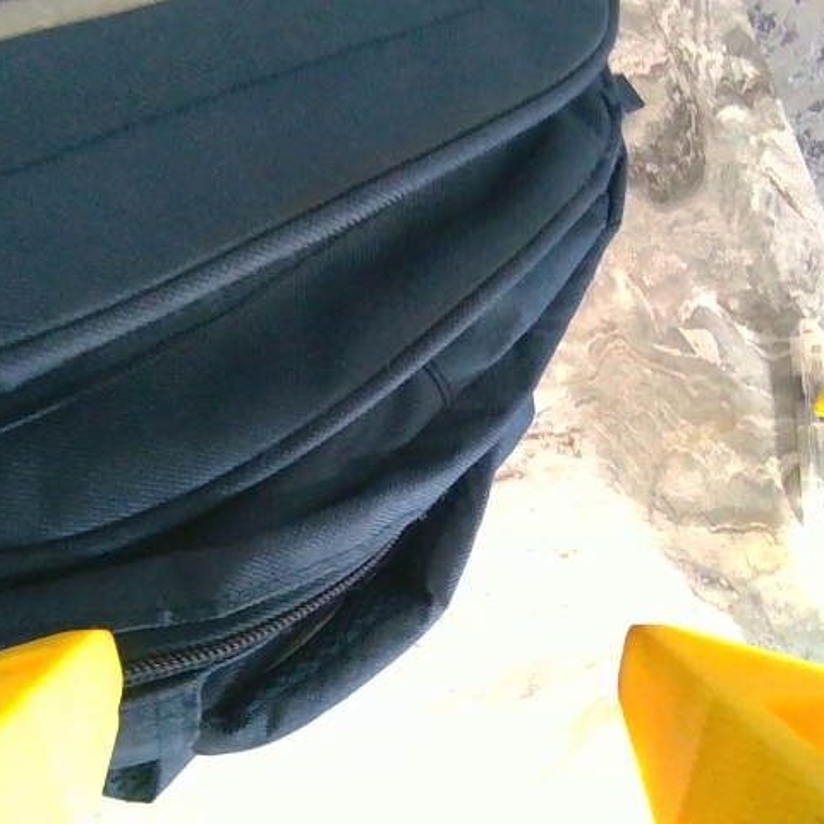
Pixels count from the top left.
the zipper teeth @ (151, 668) side-to-side offset from the fingertips (centimetres; count right as positive) = -4.1
fingers-to-zipper teeth @ (151, 668) vertical offset, tool frame (centimetres; count down as positive) = 2.7
forward distance from fingertips along the tool axis to the zipper teeth @ (151, 668) (centimetres) = 2.5
